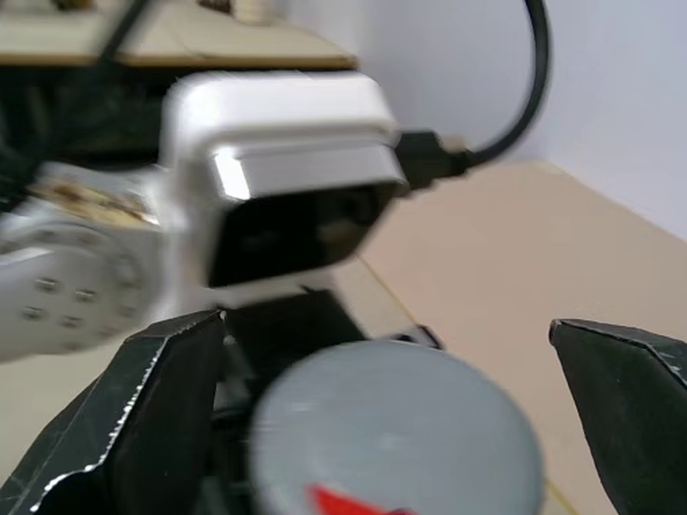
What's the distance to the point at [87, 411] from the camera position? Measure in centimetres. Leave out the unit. 6.3
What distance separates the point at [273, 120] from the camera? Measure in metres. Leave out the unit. 0.109
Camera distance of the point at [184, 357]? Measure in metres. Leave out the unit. 0.077
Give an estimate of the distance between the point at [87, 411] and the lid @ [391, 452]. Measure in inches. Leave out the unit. 2.1
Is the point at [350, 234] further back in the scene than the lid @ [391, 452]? yep
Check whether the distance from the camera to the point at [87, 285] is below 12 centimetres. nope
